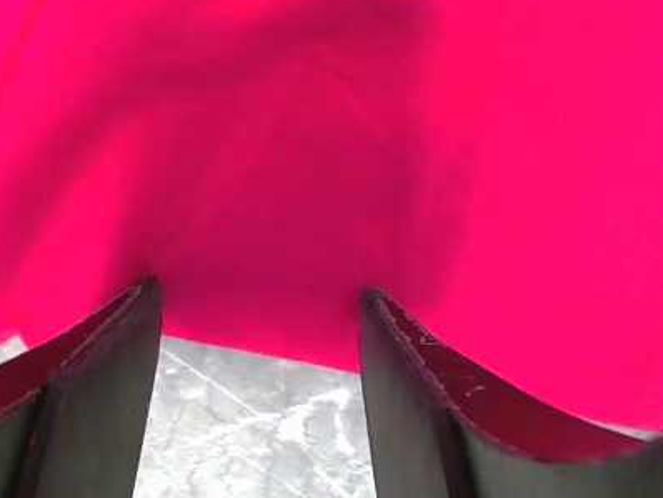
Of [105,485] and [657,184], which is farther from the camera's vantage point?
[657,184]

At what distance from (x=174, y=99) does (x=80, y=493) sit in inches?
2.93

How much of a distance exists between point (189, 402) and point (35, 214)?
0.212 ft

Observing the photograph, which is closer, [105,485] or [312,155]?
[105,485]

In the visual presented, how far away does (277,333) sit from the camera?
0.16 m

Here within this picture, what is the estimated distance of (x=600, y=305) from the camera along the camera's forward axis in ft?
0.52

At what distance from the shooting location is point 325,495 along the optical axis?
0.639 feet

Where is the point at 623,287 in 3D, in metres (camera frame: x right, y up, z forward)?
(0.067, -0.009, 0.156)

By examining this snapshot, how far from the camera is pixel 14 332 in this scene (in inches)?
6.05

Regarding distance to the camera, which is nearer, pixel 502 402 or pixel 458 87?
pixel 502 402

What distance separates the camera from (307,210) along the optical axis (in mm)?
142

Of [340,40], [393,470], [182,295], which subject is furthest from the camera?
[182,295]

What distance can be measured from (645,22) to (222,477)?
6.11 inches

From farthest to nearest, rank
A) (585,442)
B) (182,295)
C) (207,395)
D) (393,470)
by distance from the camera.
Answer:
(207,395) → (182,295) → (393,470) → (585,442)

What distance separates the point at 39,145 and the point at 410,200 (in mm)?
79

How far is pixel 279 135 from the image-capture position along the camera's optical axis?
0.437ft

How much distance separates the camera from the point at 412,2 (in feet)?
0.40

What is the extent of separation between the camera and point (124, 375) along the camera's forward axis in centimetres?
11.5

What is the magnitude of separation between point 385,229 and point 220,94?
0.05m

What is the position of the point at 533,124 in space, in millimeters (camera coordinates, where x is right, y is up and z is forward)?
(41, 25, 135)

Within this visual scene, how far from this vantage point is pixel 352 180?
0.456 ft

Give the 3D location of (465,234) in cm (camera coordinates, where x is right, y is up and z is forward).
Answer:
(2.9, 0.3, 14.7)

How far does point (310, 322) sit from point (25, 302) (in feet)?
0.22
